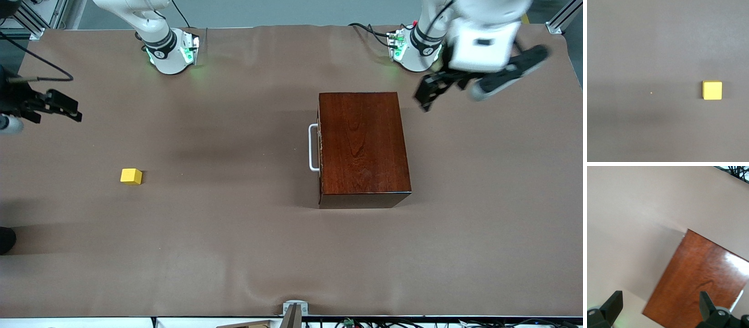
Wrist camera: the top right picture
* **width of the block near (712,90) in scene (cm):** 5.5
